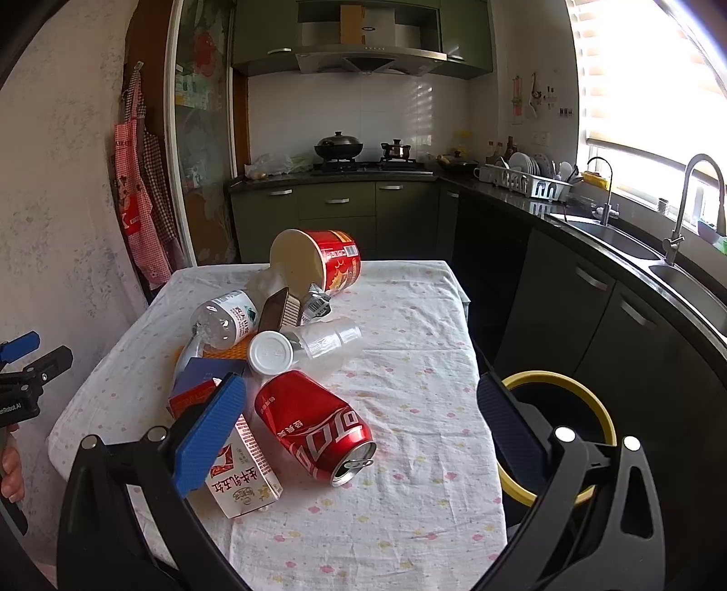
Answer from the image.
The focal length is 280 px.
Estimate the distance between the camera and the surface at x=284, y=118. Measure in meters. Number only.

1.68

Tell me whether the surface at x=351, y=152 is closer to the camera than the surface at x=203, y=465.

no

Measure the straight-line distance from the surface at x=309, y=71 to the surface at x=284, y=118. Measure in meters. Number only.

0.41

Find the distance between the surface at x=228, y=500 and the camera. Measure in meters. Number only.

0.15

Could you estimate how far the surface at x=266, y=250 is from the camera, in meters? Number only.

1.67

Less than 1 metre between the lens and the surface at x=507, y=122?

no

